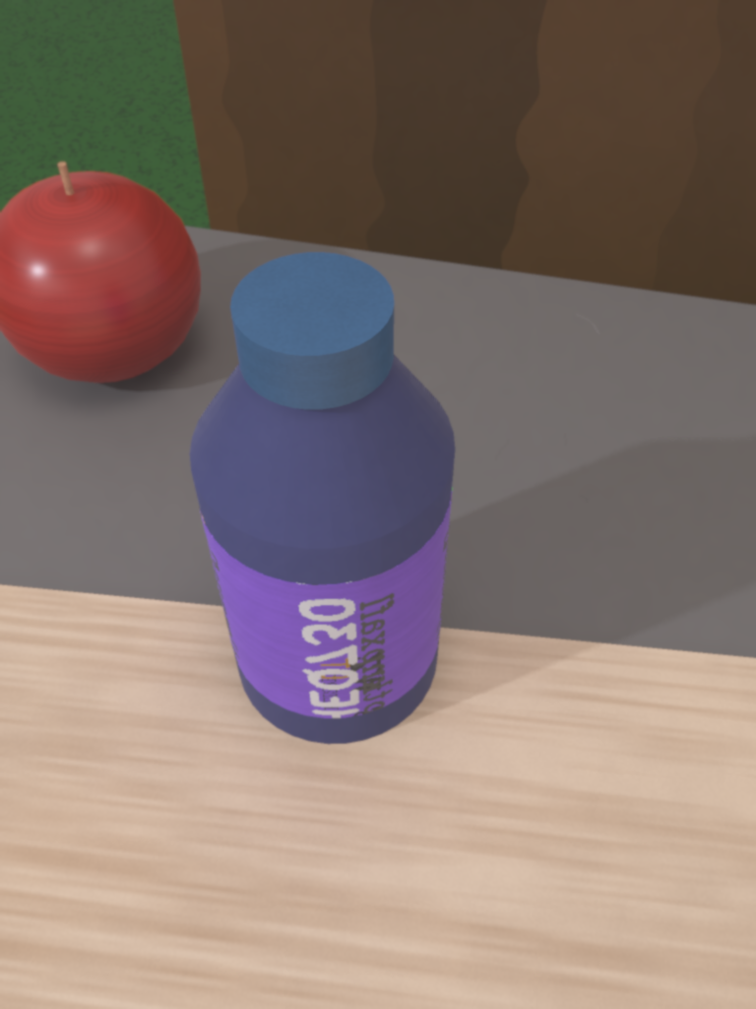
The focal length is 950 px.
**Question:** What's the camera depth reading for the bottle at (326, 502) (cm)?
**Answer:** 18.2 cm

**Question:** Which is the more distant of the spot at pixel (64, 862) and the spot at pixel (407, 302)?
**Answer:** The spot at pixel (407, 302)

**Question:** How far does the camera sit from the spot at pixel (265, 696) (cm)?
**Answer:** 24.3 cm

